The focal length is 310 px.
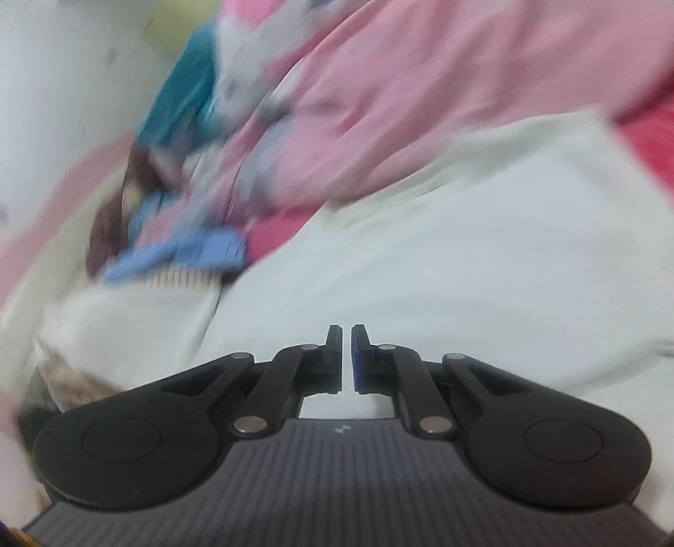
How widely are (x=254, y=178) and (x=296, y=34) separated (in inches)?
9.88

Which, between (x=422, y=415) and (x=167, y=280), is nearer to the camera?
(x=422, y=415)

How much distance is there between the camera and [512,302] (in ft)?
0.484

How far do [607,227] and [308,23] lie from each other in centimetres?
47.8

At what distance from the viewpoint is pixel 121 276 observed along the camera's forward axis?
0.415m

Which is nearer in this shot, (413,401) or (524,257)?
(413,401)

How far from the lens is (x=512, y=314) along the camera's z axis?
144 millimetres

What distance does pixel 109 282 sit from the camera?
417 mm

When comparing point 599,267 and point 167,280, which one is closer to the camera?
point 599,267

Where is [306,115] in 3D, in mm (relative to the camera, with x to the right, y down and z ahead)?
(-50, -204, 391)

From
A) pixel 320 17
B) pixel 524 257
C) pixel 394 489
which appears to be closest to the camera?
pixel 394 489

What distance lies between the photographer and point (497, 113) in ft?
0.739

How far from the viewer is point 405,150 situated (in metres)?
0.276

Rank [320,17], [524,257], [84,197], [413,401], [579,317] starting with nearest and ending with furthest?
[413,401] < [579,317] < [524,257] < [320,17] < [84,197]

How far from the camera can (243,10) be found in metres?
0.409

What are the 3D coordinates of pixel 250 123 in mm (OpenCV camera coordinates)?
(-165, -256, 505)

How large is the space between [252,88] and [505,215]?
496mm

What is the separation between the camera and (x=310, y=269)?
0.292m

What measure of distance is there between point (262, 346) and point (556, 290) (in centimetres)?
22.1

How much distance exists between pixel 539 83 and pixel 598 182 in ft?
0.382

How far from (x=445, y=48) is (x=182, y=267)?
422 mm

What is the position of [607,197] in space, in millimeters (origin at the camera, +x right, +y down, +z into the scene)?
(159, -42, 137)

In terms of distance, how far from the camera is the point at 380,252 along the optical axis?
249 mm
